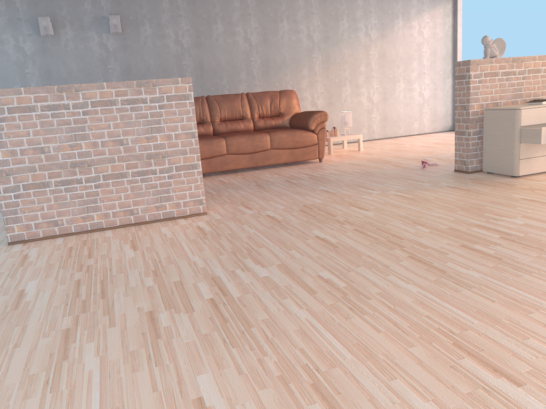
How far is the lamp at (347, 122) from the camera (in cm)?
706.2
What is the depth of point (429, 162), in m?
5.17
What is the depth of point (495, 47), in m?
4.42
